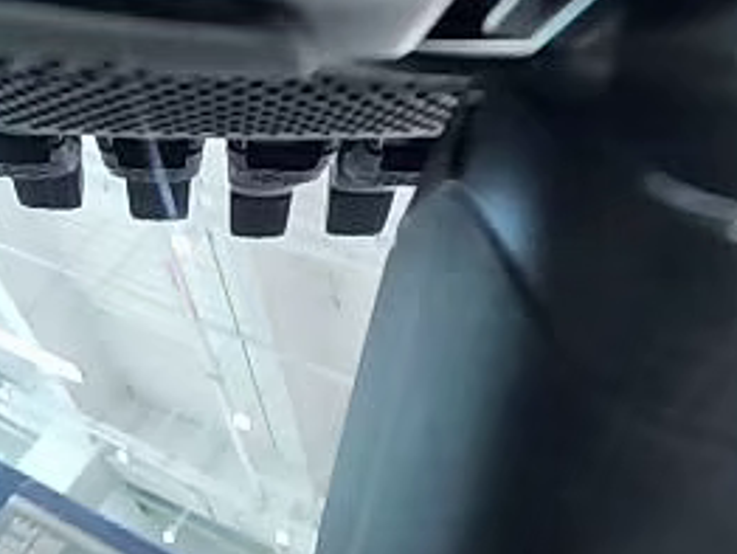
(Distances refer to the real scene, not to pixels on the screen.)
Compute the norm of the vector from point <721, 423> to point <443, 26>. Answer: 31 millimetres
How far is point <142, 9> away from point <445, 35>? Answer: 21 millimetres
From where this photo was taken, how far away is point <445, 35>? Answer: 60 millimetres
